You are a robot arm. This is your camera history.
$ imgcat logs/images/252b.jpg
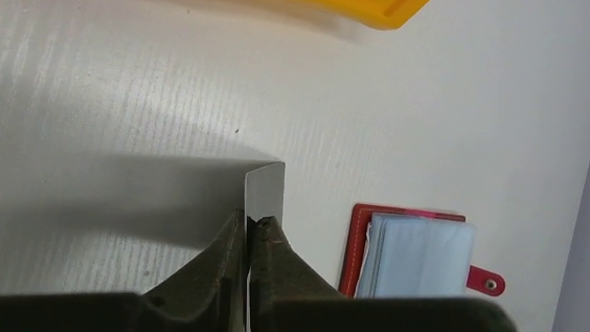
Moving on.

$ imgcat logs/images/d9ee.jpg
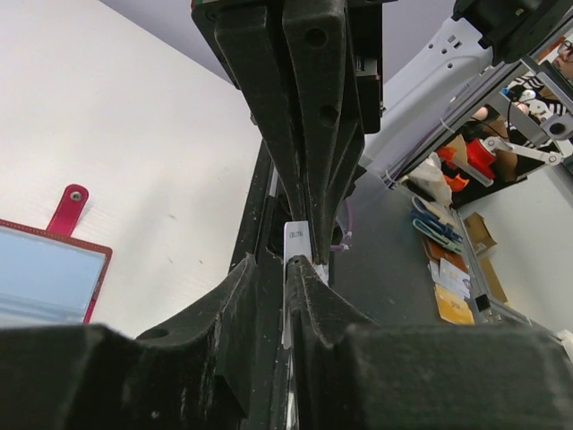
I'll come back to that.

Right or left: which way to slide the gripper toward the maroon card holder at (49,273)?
Left.

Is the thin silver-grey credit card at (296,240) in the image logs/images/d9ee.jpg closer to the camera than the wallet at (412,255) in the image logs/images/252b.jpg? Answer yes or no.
Yes.

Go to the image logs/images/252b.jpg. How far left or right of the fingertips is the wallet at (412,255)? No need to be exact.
Right: 10 centimetres.

